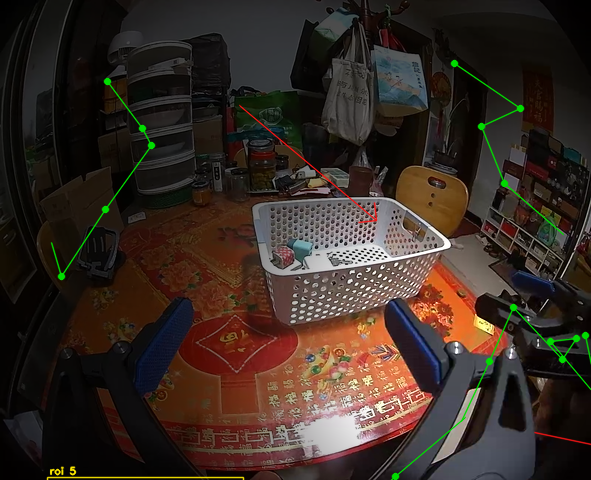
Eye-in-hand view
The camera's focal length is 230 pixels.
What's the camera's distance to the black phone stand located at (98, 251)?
37.3 centimetres.

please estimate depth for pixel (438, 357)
5.8 centimetres.

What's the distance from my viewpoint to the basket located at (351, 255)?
47.7 centimetres.

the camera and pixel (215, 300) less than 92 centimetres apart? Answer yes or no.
Yes.

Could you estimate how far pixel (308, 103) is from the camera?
141.2 centimetres.

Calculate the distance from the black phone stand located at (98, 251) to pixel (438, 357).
57.2 centimetres.

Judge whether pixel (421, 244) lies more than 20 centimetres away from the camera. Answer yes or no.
Yes.

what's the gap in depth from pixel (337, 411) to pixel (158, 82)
32.8 centimetres.

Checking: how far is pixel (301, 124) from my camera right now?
129.8 centimetres.

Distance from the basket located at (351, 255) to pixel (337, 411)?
32.6 centimetres.

